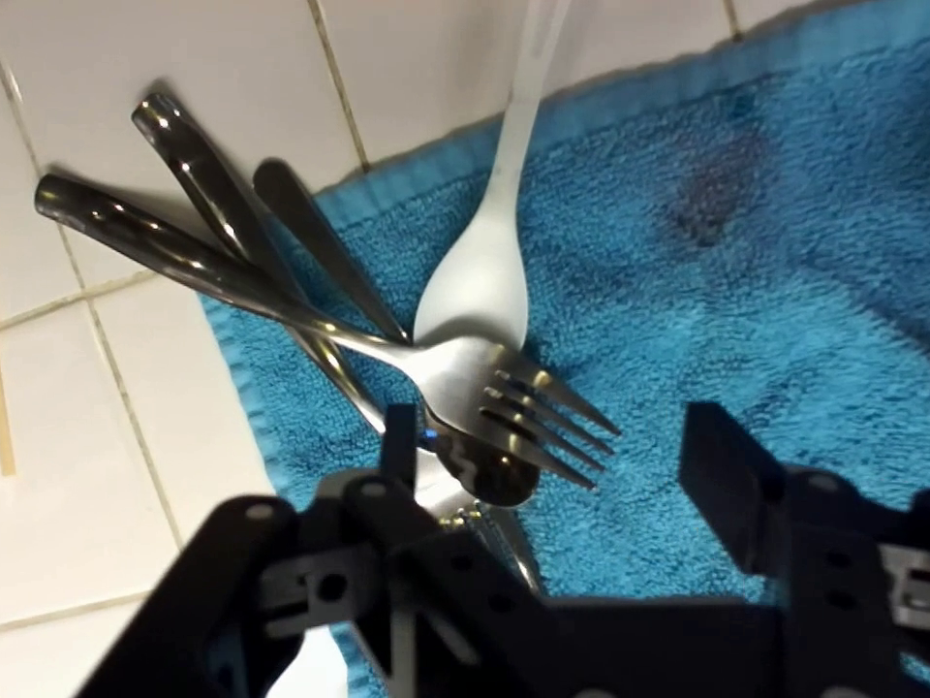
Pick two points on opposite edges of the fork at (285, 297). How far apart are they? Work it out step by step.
True size ≈ 20.7 cm
Edges: (39, 183), (609, 447)
Size in the image = √((609 - 39)² + (447 - 183)²) = 628 px
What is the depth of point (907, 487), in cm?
19.8
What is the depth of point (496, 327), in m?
0.21
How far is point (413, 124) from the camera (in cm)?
21.3
